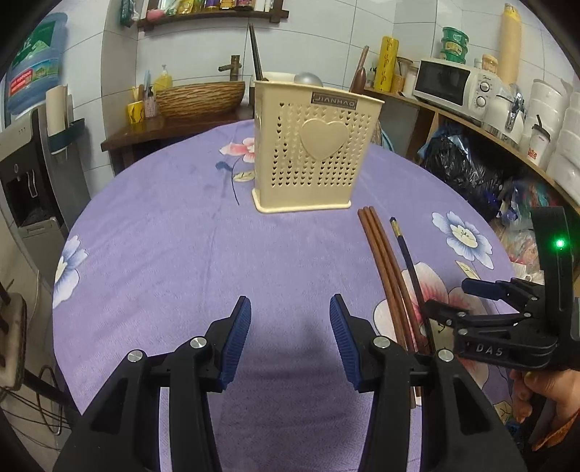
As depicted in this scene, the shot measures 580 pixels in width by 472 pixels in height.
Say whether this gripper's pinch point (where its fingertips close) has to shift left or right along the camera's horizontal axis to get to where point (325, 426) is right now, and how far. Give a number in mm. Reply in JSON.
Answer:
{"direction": "right", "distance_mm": 23}

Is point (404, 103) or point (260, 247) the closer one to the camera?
point (260, 247)

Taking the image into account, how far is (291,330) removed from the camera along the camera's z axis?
0.163m

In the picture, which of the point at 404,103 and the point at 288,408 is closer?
the point at 288,408

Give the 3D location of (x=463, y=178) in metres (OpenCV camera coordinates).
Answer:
(0.609, -0.229, 0.587)

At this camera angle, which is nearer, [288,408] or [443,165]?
[288,408]

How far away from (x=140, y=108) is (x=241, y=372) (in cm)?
114.8

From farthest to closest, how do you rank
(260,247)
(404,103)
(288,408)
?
(404,103)
(260,247)
(288,408)

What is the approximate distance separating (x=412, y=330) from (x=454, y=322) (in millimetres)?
45

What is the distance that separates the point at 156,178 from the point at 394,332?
0.394 meters

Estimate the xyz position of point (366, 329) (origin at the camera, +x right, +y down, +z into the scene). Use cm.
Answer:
(3.2, 3.7, 8.6)

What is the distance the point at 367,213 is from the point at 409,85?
1.081 metres

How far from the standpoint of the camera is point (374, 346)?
0.241ft

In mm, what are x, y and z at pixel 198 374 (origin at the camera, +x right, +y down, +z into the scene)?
(-31, 44, 62)

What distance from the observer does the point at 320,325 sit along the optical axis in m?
0.169

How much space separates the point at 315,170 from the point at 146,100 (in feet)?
3.402

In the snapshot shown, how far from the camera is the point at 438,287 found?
0.691ft

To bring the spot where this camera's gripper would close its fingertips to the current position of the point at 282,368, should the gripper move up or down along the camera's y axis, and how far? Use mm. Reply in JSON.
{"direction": "down", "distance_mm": 53}

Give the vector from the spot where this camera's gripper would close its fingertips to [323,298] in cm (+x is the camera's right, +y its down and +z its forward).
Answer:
(2.9, 1.3, 5.9)

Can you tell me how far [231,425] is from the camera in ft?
0.340

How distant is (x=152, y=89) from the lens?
0.744 meters

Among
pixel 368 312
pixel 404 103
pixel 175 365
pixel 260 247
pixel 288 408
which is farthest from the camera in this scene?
pixel 404 103

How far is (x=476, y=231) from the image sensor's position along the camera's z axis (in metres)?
0.317

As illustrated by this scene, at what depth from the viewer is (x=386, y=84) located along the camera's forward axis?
91.1 centimetres

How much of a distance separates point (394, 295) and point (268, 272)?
12.5 centimetres

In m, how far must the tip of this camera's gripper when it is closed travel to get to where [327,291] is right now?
0.074

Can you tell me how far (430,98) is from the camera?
28.36 inches
